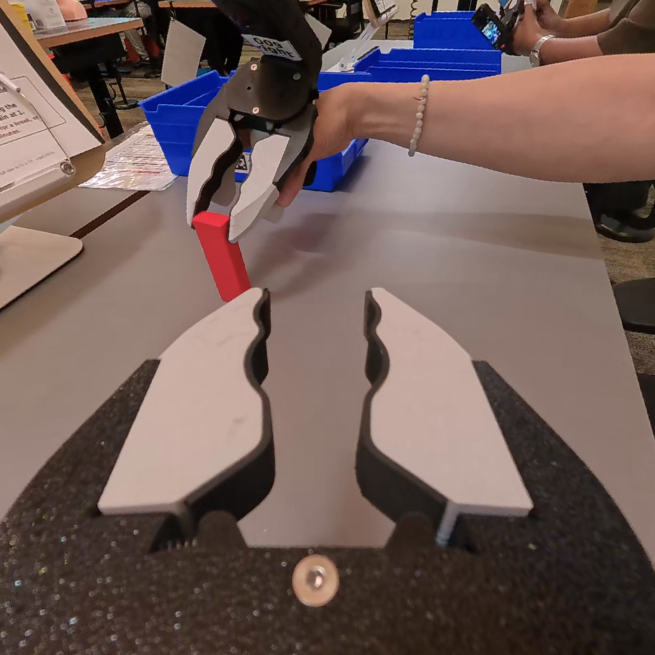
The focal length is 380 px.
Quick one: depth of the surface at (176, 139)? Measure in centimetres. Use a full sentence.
Seen from the camera, the surface at (176, 139) lies at a depth of 52.8 cm.

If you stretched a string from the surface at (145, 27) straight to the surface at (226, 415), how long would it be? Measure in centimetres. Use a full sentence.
Measured point to point, the surface at (145, 27) and the surface at (226, 415) are 563.7 cm apart.

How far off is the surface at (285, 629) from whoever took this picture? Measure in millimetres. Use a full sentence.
From the viewpoint of this photo, the surface at (285, 629) is 45 mm away.

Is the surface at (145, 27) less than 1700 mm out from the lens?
no

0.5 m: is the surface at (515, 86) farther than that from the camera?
no

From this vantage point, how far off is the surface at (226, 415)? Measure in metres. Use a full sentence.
The depth of the surface at (226, 415) is 0.077 m.

